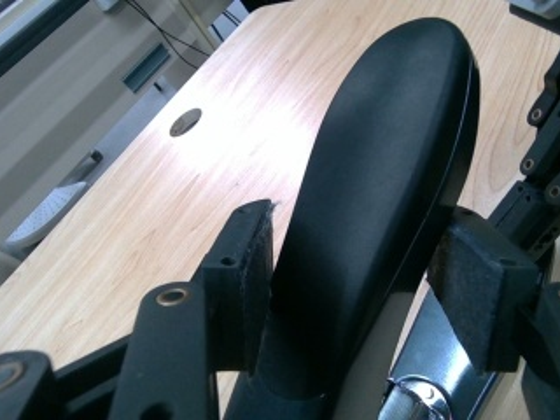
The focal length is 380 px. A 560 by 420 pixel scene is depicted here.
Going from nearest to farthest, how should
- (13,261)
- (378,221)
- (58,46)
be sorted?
(378,221), (58,46), (13,261)

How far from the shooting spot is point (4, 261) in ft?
5.392

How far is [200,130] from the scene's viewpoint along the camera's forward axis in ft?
1.507

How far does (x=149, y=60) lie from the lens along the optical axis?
1475 mm

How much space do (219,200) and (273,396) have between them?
0.918ft

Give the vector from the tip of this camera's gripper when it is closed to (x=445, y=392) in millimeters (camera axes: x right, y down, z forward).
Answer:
(54, 74, 51)

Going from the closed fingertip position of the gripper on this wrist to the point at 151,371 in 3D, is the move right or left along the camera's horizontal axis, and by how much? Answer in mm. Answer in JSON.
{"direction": "left", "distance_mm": 37}

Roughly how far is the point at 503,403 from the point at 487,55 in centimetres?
25.8

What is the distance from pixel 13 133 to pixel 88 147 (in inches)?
8.94

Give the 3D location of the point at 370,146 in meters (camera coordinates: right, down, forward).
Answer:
(0.020, -0.014, 0.083)

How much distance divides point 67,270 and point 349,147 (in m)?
0.416

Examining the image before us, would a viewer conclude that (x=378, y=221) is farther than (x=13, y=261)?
No

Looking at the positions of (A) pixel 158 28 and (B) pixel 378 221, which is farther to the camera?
(A) pixel 158 28

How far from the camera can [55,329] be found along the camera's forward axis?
0.368 metres

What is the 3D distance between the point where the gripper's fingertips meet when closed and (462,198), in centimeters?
15.3

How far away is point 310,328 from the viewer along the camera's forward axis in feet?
0.275

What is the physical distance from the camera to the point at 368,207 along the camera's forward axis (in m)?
0.080

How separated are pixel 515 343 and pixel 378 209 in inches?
1.42

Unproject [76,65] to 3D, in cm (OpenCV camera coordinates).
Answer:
(-68.0, -48.5, 133.4)

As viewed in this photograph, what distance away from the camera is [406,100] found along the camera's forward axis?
8.0cm

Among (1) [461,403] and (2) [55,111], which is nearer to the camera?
(1) [461,403]

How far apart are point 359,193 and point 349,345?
0.032 m

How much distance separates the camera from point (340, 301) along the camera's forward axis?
0.080 m

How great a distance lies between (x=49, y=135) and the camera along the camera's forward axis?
1.353m

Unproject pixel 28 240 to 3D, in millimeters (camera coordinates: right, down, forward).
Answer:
(-1129, 138, 1817)

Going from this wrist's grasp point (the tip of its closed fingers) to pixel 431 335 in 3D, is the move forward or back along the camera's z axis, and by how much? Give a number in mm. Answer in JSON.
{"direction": "forward", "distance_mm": 69}

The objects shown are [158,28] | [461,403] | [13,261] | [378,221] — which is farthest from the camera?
[13,261]
